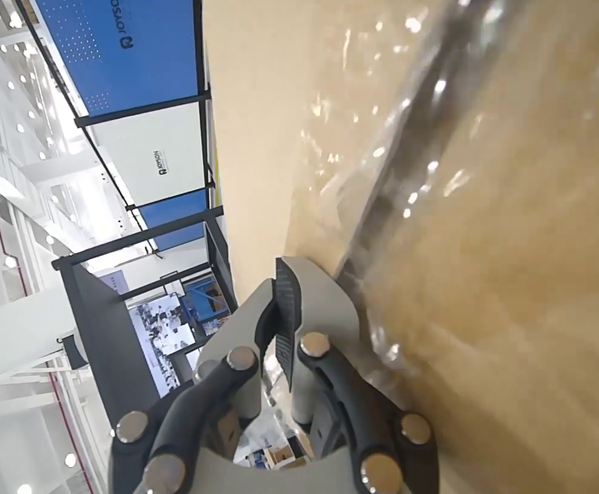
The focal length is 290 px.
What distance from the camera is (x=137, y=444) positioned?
0.213ft

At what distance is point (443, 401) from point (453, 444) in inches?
0.52

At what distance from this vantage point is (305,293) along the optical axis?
0.347 ft

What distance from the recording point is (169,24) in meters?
1.925

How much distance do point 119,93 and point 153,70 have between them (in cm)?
30.4

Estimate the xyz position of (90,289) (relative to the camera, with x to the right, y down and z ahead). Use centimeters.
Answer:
(-49.8, 10.7, 65.5)

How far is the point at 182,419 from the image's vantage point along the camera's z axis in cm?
6.8

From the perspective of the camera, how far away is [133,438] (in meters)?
0.065

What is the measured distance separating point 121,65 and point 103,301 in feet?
6.560

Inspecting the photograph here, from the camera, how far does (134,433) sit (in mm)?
66

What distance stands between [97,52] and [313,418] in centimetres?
253.0

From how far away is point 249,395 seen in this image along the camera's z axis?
0.086 metres

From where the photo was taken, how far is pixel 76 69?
1.828 meters

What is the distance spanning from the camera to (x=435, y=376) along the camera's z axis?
0.277ft

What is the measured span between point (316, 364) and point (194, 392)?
0.115 feet

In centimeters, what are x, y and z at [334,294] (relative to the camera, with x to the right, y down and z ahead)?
(1.2, 2.0, 10.7)

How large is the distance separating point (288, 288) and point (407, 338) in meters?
0.045

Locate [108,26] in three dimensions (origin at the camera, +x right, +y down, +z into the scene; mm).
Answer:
(-1171, -1348, 1741)
